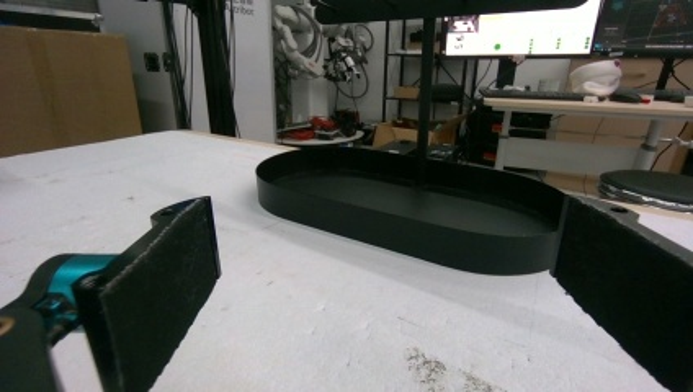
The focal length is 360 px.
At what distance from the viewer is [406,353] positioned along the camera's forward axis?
0.171m

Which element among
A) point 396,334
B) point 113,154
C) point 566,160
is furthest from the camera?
point 566,160

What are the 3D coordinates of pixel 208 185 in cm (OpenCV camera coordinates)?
(-15.5, -1.1, 40.0)

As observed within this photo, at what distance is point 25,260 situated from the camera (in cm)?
24.8

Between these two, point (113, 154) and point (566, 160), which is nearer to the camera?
point (113, 154)

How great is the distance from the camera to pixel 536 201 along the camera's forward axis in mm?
327

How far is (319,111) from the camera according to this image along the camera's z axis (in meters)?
3.292

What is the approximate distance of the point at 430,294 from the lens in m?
0.214

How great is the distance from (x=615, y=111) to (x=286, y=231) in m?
1.302

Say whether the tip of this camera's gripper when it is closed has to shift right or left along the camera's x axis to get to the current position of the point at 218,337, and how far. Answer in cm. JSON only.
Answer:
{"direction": "left", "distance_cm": 7.4}

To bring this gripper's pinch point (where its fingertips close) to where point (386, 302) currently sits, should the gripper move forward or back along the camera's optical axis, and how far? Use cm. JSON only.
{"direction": "forward", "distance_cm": 9.5}

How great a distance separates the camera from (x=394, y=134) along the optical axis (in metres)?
2.700

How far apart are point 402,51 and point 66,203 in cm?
309.3

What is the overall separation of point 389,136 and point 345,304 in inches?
102.10

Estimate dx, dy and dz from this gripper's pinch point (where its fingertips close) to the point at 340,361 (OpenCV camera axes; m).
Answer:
(-0.011, 0.072, 0.054)

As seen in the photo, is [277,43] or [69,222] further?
[277,43]

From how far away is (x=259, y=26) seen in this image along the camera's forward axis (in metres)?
2.477

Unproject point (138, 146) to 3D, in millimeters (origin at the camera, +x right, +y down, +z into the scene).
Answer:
(-337, -80, 573)

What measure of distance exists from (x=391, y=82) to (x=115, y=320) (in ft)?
11.584

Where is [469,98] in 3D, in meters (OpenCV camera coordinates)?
(1.003, -0.784, 2.874)

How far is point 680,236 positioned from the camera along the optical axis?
29.2 cm

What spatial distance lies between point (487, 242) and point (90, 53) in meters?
2.117

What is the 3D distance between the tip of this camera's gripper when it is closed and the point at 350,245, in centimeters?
16.1

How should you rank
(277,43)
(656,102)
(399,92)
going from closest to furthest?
1. (656,102)
2. (277,43)
3. (399,92)

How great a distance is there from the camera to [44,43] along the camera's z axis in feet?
5.144

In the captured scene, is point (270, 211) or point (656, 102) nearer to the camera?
point (270, 211)

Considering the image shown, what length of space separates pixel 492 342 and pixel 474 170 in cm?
22.0
